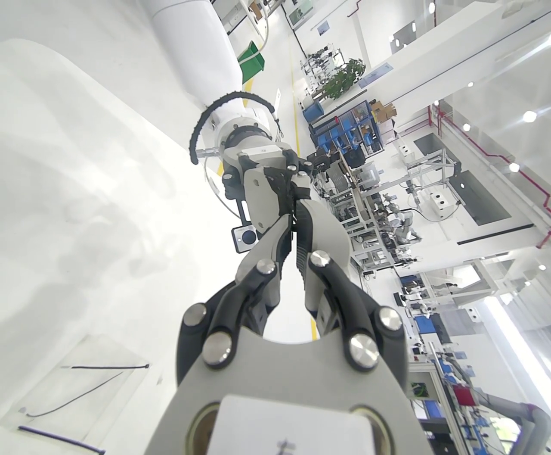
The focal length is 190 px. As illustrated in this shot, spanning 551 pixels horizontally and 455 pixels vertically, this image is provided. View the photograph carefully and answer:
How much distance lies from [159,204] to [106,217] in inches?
3.98

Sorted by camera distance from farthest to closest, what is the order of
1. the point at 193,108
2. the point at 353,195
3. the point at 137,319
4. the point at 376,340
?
the point at 353,195 → the point at 193,108 → the point at 137,319 → the point at 376,340

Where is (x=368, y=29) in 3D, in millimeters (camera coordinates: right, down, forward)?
(2340, -5614, 5897)

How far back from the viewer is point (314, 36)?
241.23 inches

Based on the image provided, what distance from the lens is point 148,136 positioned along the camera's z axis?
485 mm

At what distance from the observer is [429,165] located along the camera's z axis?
395.0 cm

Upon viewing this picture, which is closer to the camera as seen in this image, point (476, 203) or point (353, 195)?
point (353, 195)

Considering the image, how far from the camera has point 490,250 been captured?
5369 mm

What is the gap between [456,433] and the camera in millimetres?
1903

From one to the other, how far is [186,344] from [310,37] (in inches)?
327.68

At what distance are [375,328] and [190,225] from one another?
0.521 meters

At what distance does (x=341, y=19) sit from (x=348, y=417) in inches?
331.83

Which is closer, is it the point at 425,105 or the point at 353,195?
the point at 353,195

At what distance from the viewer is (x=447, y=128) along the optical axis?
20.480 ft

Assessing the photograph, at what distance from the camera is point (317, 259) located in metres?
0.088

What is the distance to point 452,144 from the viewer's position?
20.169 feet

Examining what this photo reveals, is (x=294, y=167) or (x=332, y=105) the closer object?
(x=294, y=167)

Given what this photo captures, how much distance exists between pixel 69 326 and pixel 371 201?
4.770 metres

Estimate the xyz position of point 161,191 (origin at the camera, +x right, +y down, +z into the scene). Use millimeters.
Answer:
(-315, -50, 461)

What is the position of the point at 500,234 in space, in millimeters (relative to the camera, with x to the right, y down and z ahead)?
(5766, 602, 5299)

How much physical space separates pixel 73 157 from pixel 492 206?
26.041 feet

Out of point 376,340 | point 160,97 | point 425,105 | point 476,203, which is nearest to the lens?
point 376,340

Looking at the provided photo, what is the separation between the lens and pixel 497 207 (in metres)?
5.393
